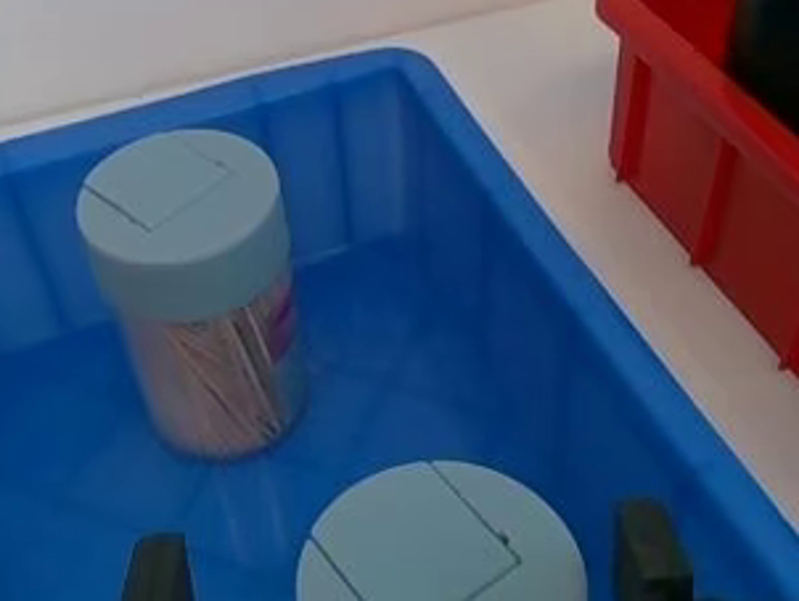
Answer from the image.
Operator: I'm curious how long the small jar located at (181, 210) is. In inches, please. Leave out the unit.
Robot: 3.4
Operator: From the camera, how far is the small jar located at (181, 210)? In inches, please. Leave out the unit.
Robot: 9.5
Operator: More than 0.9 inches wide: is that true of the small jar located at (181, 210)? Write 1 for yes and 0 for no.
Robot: 1
